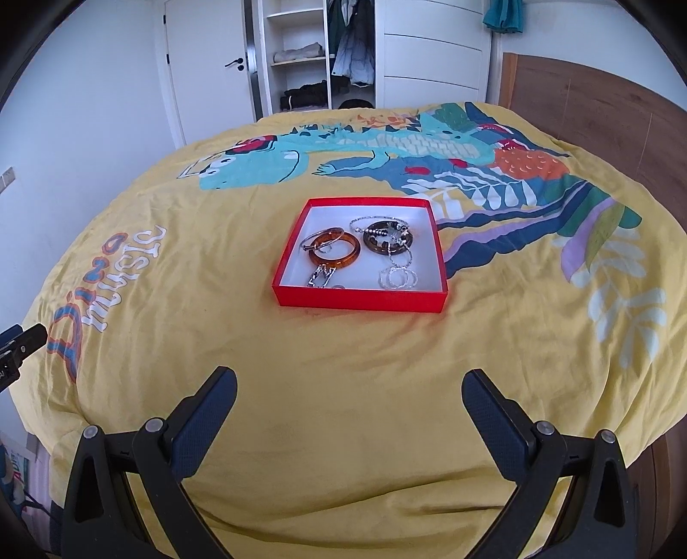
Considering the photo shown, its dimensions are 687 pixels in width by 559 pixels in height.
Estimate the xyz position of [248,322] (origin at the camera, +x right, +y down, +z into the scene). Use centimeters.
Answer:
(-12.3, 3.5, 30.6)

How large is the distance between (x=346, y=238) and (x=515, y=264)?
0.871 feet

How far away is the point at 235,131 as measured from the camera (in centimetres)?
102.9

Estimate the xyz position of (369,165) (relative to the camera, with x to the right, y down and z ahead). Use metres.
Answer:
(0.048, -0.309, 0.587)

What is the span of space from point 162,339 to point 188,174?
25.47 inches

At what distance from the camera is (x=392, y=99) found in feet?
4.236

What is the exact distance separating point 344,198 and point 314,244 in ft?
0.338

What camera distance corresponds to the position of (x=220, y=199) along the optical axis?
520mm

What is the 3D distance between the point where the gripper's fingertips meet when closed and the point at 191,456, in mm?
86

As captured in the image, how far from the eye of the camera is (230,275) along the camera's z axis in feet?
1.190

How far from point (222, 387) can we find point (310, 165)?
24.55 inches

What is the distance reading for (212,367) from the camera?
0.868 ft

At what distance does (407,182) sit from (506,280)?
303mm

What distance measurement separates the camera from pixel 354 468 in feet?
0.653

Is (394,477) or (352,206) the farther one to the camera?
(352,206)

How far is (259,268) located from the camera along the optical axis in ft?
1.206

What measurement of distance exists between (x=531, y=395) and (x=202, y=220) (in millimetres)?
619

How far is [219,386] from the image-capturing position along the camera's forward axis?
9.1cm

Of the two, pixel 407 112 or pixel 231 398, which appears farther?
pixel 407 112

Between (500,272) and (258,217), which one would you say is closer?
(500,272)

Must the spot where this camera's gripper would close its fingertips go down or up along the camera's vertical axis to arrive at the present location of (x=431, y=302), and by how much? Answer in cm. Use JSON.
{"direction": "up", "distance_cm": 2.6}

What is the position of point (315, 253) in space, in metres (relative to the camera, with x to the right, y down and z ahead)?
(-0.050, -0.059, 0.385)

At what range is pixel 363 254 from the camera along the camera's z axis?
38.1 centimetres

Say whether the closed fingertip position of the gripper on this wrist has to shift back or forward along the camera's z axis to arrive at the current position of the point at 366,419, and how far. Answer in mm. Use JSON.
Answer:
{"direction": "forward", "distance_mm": 99}

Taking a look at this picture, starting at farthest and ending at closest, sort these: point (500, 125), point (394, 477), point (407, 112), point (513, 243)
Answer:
1. point (407, 112)
2. point (500, 125)
3. point (513, 243)
4. point (394, 477)

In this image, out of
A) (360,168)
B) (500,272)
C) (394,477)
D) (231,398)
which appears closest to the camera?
(231,398)

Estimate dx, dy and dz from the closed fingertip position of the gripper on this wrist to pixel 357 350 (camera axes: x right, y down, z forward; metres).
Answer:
(0.007, 0.024, 0.149)
